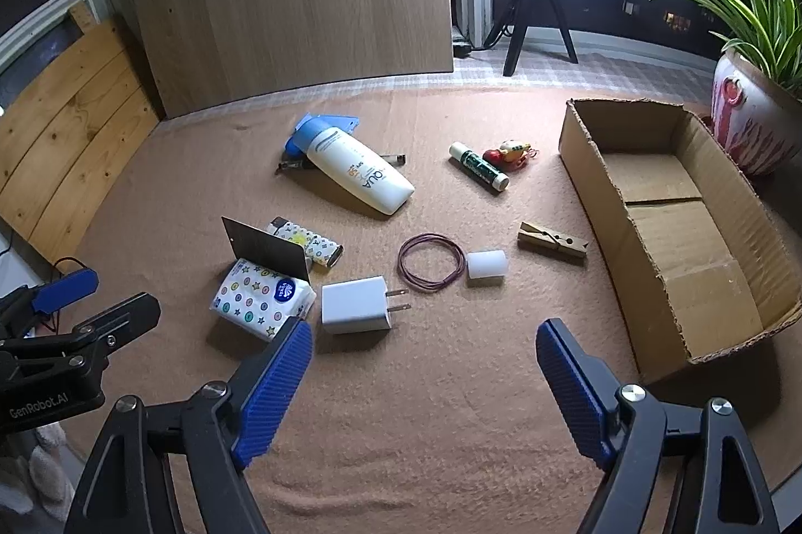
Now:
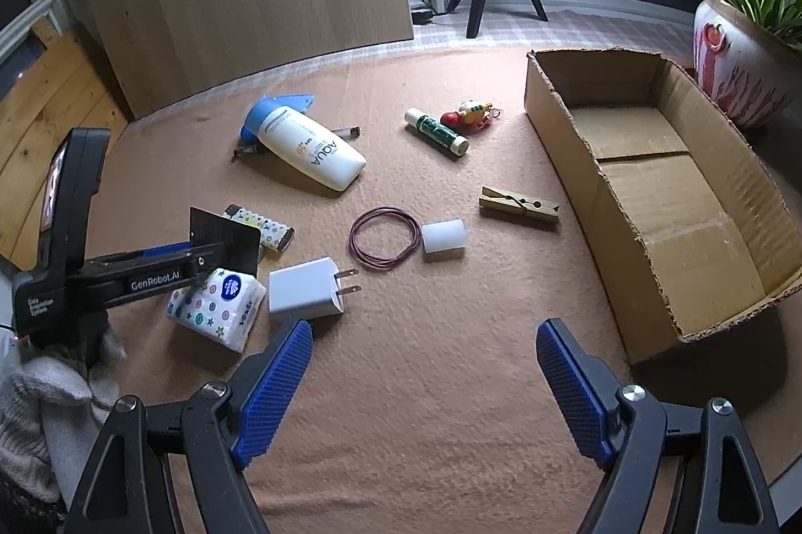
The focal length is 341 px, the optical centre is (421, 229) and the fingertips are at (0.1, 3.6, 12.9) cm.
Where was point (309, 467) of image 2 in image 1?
[350, 470]
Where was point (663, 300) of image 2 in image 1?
[677, 327]
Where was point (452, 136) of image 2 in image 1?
[494, 172]
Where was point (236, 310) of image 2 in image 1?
[288, 312]
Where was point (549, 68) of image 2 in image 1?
[586, 117]
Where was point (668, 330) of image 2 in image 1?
[680, 353]
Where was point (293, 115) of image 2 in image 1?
[343, 137]
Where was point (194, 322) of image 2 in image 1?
[243, 319]
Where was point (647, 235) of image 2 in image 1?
[664, 272]
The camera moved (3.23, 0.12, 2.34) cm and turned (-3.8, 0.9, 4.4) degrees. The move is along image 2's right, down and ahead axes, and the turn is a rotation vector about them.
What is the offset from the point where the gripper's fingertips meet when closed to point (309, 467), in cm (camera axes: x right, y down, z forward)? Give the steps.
Same point in image 1: (350, 470)
Lens distortion: too large to triangulate
Depth by eye ≈ 16.6 cm
Right of the camera ≈ -7.0 cm
Down from the camera ≈ 14.9 cm
From the fingertips = (right, down, depth) - fingertips = (-7.0, 14.9, 16.6) - (0.1, 3.6, 12.9) = (-7.1, 11.3, 3.7) cm
Between the fingers? no
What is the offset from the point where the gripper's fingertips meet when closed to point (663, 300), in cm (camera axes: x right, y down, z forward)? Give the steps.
Same point in image 1: (677, 327)
Lens distortion: too large to triangulate
Depth by eye ≈ 13.4 cm
Right of the camera ≈ 11.9 cm
Down from the camera ≈ 3.5 cm
From the fingertips = (right, down, depth) - fingertips = (11.9, 3.5, 13.4) - (0.1, 3.6, 12.9) = (11.8, -0.1, 0.5) cm
Between the fingers? no
